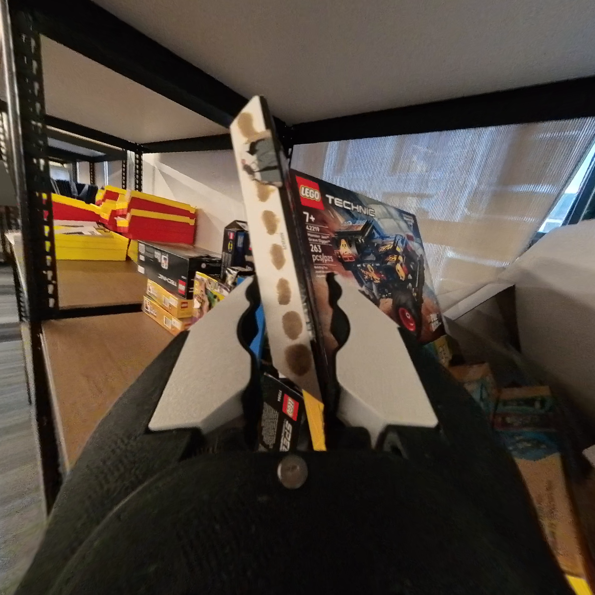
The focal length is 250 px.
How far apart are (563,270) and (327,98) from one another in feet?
1.922

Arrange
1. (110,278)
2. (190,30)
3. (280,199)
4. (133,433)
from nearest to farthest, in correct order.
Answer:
1. (133,433)
2. (280,199)
3. (190,30)
4. (110,278)

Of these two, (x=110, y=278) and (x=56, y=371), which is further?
(x=110, y=278)

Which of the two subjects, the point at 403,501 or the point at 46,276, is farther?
the point at 46,276

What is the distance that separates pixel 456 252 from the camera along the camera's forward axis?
53.9 cm

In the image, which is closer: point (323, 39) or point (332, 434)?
point (332, 434)

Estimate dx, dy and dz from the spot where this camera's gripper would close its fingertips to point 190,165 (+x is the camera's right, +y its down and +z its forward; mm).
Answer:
(-551, -670, 1140)

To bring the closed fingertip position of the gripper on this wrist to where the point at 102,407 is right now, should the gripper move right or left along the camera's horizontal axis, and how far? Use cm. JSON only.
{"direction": "left", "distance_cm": 27.2}

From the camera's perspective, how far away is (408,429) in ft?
0.201

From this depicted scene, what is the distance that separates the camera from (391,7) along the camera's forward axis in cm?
32.1

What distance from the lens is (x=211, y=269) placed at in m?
0.571

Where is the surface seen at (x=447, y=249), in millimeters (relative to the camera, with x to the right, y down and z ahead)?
(331, -107, 552)

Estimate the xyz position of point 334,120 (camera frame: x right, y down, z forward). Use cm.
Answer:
(10.3, -49.2, 69.2)

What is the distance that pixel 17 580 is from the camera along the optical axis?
949 mm

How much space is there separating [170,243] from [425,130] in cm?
71.1

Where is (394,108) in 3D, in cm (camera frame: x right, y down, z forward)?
(22.5, -43.8, 57.8)

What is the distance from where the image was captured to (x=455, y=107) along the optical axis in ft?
1.651

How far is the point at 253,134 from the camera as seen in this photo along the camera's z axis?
129 millimetres

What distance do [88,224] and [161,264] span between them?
1.016 m

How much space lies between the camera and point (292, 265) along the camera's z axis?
4.73 inches

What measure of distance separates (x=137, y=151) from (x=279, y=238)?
196.5cm

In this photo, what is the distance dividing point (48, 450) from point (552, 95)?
1364 mm

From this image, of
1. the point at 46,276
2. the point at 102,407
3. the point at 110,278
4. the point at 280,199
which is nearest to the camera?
the point at 280,199

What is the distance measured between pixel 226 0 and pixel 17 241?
1.039 meters

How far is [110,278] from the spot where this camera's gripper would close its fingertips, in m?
0.970

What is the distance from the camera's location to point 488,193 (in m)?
0.492

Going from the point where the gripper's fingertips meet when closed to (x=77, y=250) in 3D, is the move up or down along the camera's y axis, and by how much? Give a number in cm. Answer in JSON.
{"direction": "up", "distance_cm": 17.4}
